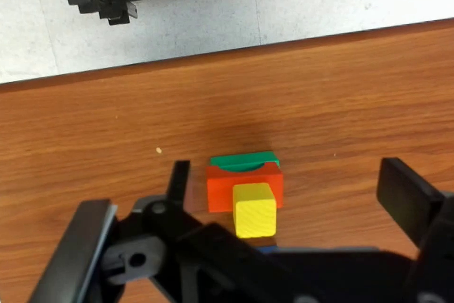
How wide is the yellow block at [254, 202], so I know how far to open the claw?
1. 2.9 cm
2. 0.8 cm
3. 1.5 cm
1
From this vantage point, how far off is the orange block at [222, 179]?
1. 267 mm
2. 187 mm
1
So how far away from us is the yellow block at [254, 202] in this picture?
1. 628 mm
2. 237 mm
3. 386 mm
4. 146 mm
2
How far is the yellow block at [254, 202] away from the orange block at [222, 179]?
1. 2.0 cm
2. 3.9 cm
2
